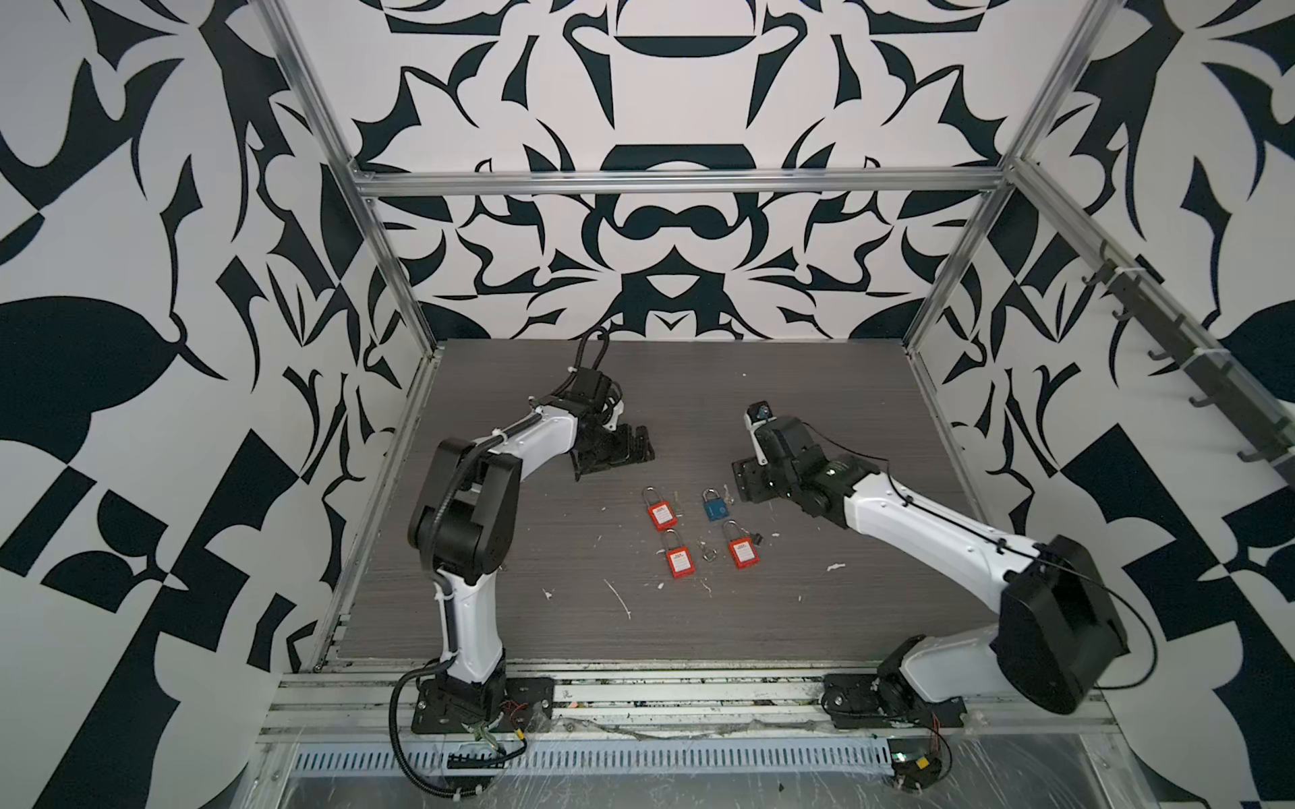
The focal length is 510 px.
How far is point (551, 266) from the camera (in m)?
1.130
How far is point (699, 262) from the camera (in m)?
1.127
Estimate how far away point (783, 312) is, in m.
1.237
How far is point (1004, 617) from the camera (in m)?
0.441
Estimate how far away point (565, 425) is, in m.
0.710
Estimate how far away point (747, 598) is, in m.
0.859
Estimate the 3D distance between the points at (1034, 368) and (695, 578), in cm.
69.7
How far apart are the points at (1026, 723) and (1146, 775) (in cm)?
14.9
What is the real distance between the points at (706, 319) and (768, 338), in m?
0.178
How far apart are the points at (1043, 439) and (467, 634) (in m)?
0.952
